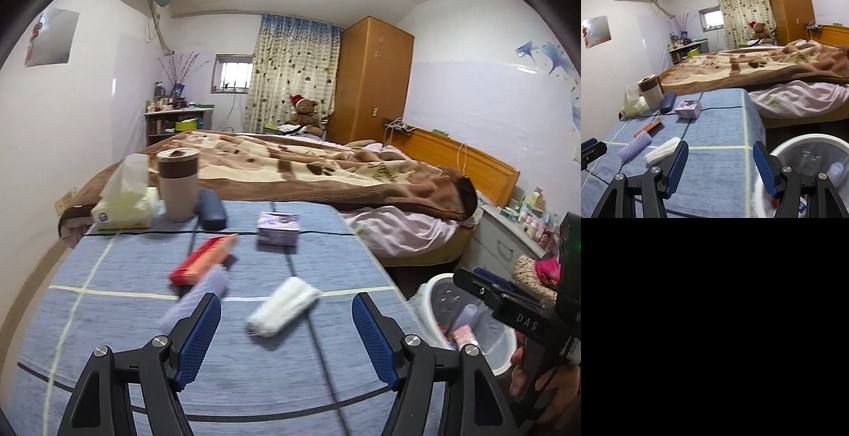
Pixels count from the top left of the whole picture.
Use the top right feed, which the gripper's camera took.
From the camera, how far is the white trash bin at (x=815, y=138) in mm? about 208 mm
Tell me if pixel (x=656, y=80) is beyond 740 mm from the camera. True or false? false
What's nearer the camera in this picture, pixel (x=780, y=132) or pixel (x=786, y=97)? pixel (x=786, y=97)
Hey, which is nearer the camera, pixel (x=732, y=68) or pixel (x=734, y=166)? pixel (x=734, y=166)
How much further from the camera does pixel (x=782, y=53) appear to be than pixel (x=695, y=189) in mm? about 716 mm
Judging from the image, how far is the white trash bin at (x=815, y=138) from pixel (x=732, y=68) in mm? about 801 mm
